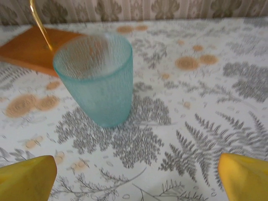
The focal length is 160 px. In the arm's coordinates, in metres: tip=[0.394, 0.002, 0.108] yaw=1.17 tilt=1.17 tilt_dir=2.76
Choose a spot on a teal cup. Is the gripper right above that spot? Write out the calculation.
Teal cup: pixel (98, 79)
Spot straight below the gripper: (142, 197)
Error right in the picture ≈ -0.031 m
Error up in the picture ≈ 0.067 m
Picture right, in the arm's axes = (cos(yaw), sin(yaw)) = (cos(1.17), sin(1.17)) = (0.390, 0.921)
Picture up, in the arm's axes = (-sin(yaw), cos(yaw)) = (-0.921, 0.390)
Move = error right × picture right + error up × picture up = -0.031 × (0.390, 0.921) + 0.067 × (-0.921, 0.390) = (-0.074, -0.002) m
Target = tip + move = (0.394, 0.002) + (-0.074, -0.002) = (0.320, 0.000) m
Distance to move = √((-0.074)² + (-0.002)²) = 0.074 m
Lined up (within 0.02 m)? 0.074 ≥ 0.02, so no
